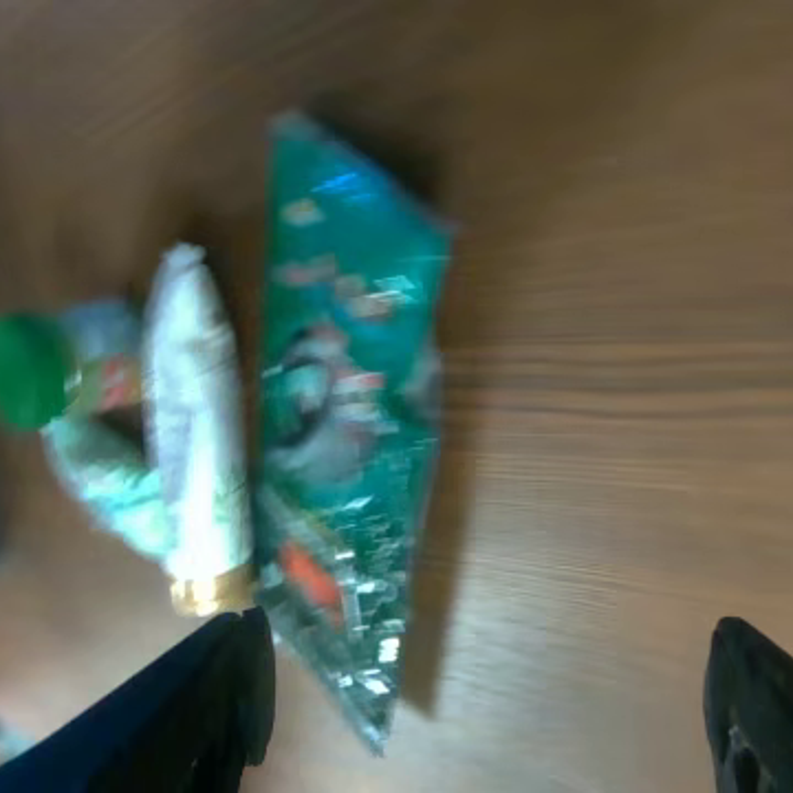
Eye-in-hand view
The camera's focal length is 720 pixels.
If the aim is to nudge the green-lidded jar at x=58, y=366 so it ends up nearer the green packet at x=360, y=245, should the gripper contact the green-lidded jar on its left or right side from the camera's perspective? Format: JSON
Answer:
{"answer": "left"}
If x were measured rightward from the left edge, which of the green-lidded jar and the image centre would have the higher x, the centre or the object? Format: JSON
Answer:
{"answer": "the centre"}
Judging sizes from this photo as if everything were the same distance away, would you underestimate or overestimate the size of the green-lidded jar relative to the green packet at x=360, y=245? Format: JSON
Answer:
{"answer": "underestimate"}
